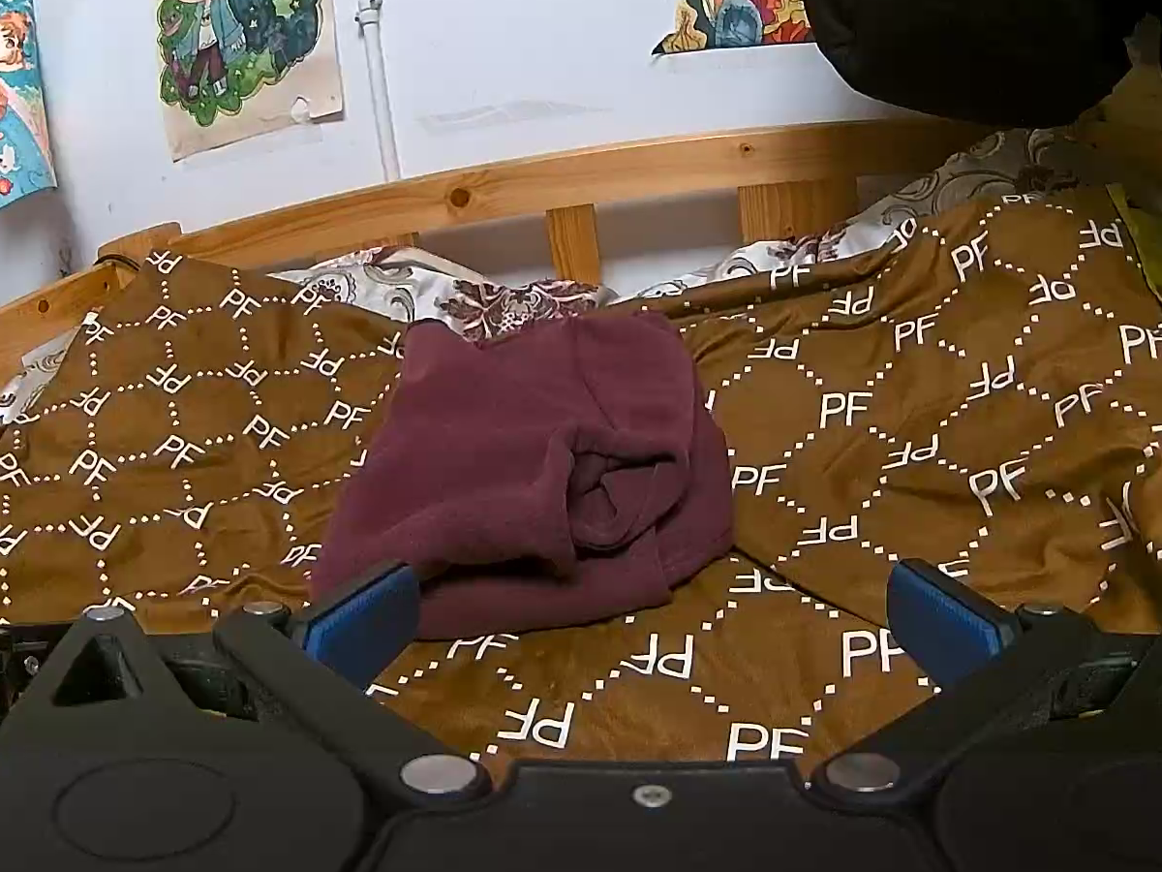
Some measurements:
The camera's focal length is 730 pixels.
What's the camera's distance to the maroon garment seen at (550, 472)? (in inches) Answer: Roughly 13.5 inches
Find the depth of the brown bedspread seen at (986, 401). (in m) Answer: Roughly 0.398 metres
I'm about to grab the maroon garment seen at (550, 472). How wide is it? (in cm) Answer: Roughly 22.0 centimetres
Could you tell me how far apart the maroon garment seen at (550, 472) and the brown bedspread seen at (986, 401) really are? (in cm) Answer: Roughly 25.4 centimetres
